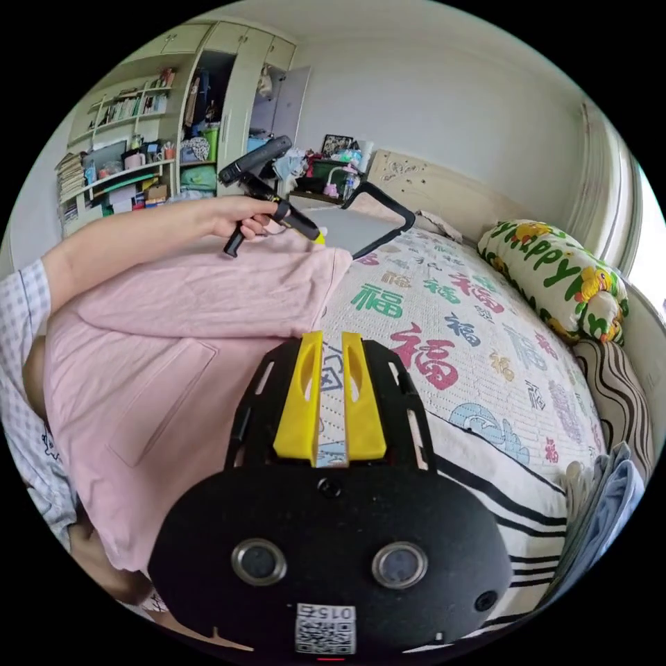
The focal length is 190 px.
Estimate depth: the surface at (492, 221). Measure in metres. Number only.
Answer: 1.25
Estimate depth: the surface at (261, 288). Measure in metres. Number only.
Answer: 0.29
Estimate depth: the surface at (302, 288). Measure in metres. Number only.
Answer: 0.31
Estimate depth: the surface at (283, 215). Measure in metres. Number only.
Answer: 0.29
Estimate depth: the surface at (406, 296). Measure in metres. Number only.
Answer: 0.39
Estimate depth: the surface at (320, 170). Measure in metres. Number only.
Answer: 1.49
At what distance from the camera does the surface at (475, 231) appear, in metres? Number only.
Answer: 1.37
Estimate how far the surface at (492, 221) lies from the surface at (283, 215) in the physical scene. Measure in metres. Number only.
Answer: 2.00
